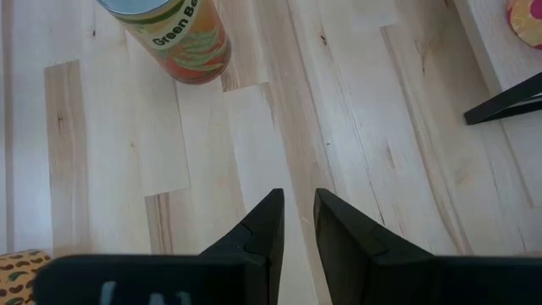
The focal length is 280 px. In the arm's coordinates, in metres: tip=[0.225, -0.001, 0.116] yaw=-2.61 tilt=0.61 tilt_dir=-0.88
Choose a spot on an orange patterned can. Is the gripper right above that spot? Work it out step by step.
Orange patterned can: at (175, 26)
Where the gripper would land: (303, 212)
Gap right in the image: about -0.081 m
Gap up in the image: about 0.117 m
Image right, in the arm's axes = (cos(yaw), sin(yaw)) = (cos(-2.61), sin(-2.61)) = (-0.862, -0.507)
Image up, in the arm's axes = (-sin(yaw), cos(yaw)) = (0.507, -0.862)
Move = gap right * image right + gap up * image up = -0.081 * (-0.862, -0.507) + 0.117 * (0.507, -0.862) = (0.129, -0.060) m
New position = tip + move = (0.225, -0.001) + (0.129, -0.060) = (0.354, -0.061) m
Length of the move = sqrt(0.129^2 + (-0.060)^2) = 0.142 m
Lined up (within 0.02 m)? 0.142 >= 0.02, so no
